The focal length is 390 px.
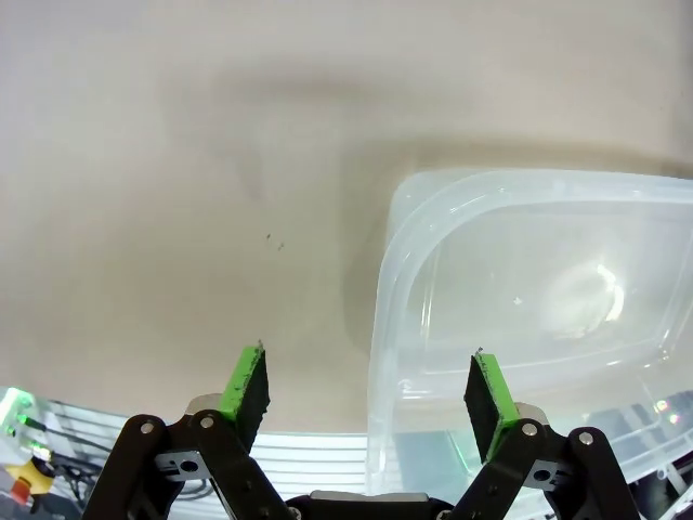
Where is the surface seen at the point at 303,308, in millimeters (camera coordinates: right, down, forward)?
(-25, 25, 228)

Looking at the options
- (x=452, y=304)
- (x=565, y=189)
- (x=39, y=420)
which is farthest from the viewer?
(x=39, y=420)

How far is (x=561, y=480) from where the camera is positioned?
0.09 metres

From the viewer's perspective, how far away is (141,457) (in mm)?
81

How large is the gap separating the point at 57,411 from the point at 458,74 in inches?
24.71

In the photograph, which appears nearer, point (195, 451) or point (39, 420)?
point (195, 451)

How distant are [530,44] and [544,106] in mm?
35

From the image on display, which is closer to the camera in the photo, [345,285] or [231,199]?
[231,199]

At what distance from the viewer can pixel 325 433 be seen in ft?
0.92

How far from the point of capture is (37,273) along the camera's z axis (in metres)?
0.20

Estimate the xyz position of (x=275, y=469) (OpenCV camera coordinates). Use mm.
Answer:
(-104, 297, 515)

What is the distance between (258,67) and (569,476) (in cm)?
20.1

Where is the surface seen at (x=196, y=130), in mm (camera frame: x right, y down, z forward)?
(-75, -67, 178)

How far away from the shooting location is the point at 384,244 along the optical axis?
0.703 ft

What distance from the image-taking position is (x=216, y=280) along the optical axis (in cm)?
21.5

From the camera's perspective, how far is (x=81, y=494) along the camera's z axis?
1.652 ft

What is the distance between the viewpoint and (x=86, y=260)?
20.2cm

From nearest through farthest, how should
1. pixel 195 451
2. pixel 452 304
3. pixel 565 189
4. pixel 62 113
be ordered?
pixel 195 451 → pixel 62 113 → pixel 565 189 → pixel 452 304

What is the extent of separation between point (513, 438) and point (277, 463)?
1.643 ft

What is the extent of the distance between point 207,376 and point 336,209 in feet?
0.47

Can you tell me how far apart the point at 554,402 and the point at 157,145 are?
0.32m

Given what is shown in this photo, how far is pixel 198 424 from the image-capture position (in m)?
0.09
